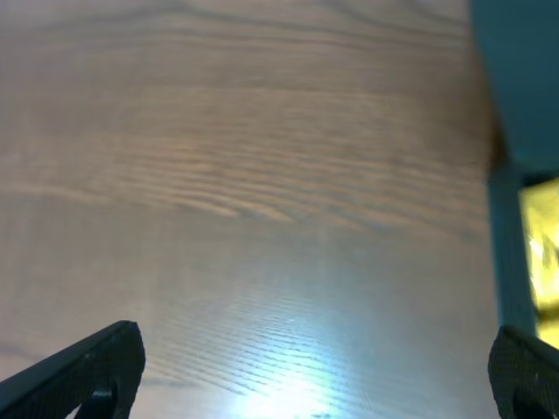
- the spot at pixel [405, 59] z distance from camera: 0.38 metres
- the spot at pixel [348, 184] z distance from camera: 0.38 metres
- the spot at pixel [450, 89] z distance from camera: 0.36 metres
- the spot at pixel [217, 221] z distance from camera: 0.42 metres
- the spot at pixel [305, 333] z distance from camera: 0.37 metres
- the spot at pixel [458, 189] z distance from camera: 0.35 metres
- distance from camera to the spot at pixel [141, 184]: 0.45 metres
